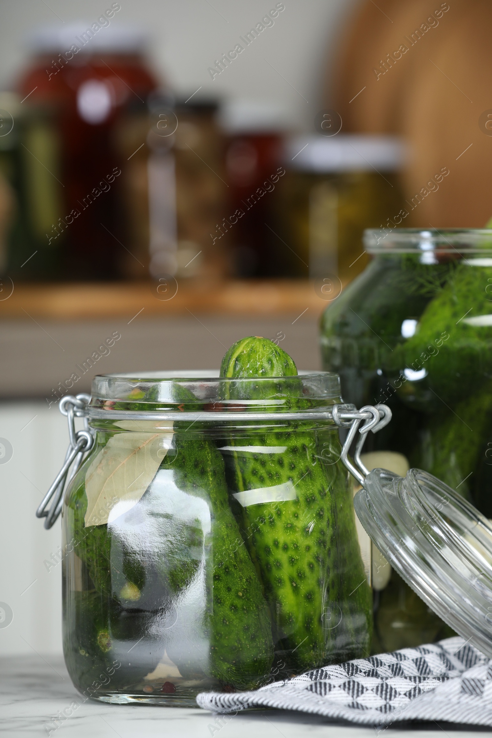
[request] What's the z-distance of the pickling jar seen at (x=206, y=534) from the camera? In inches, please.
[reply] 17.9
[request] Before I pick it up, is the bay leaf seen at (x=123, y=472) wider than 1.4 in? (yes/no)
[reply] no
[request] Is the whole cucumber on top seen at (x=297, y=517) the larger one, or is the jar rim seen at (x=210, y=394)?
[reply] whole cucumber on top
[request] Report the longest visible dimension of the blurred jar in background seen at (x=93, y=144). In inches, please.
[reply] 8.1
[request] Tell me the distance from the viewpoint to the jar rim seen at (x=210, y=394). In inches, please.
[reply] 18.4
